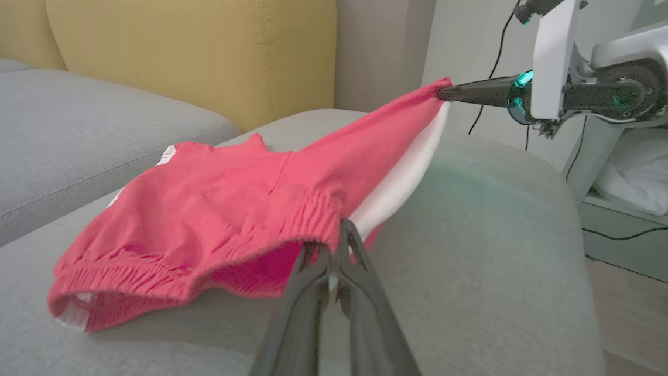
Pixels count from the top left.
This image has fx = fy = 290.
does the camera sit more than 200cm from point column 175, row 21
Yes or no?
No.
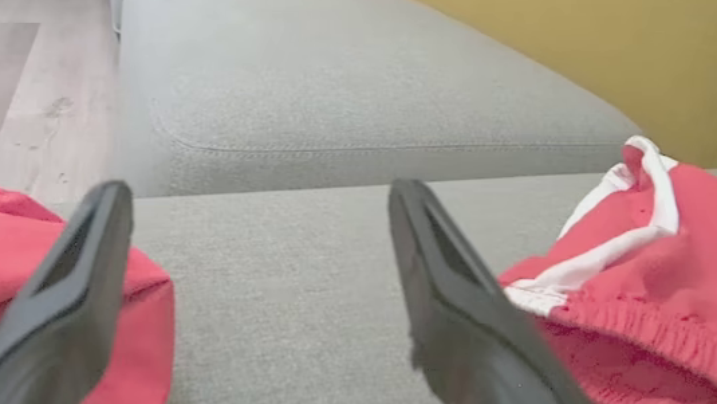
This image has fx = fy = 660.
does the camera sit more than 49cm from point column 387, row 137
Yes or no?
Yes.
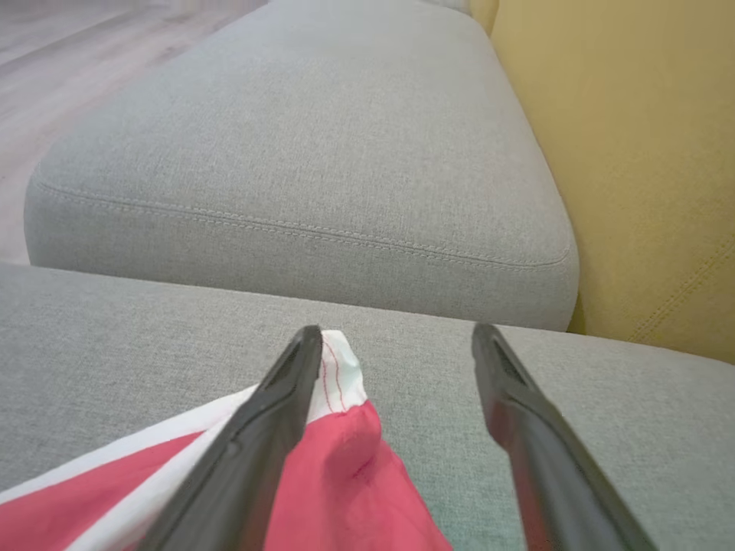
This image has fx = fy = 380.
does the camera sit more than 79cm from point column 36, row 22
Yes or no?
Yes.
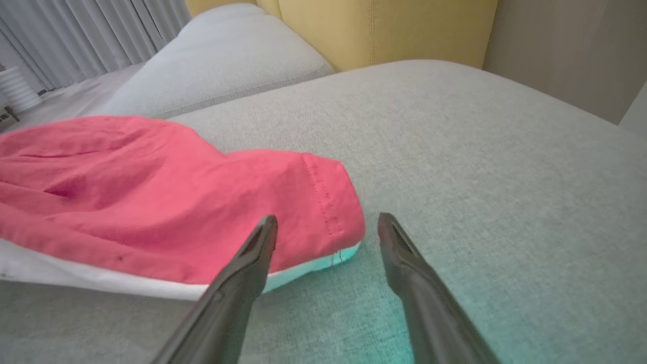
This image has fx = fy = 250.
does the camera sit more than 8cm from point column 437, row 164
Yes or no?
Yes.
